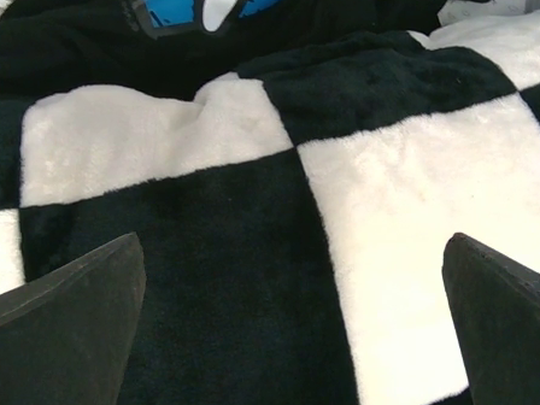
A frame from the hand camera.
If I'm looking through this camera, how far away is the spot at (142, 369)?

255 millimetres.

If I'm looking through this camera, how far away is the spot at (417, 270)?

269 millimetres.

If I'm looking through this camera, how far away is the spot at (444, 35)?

393 millimetres.

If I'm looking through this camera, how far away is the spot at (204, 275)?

259 millimetres.

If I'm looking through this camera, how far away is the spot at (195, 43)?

357 millimetres.

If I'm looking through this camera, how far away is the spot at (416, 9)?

430 millimetres.

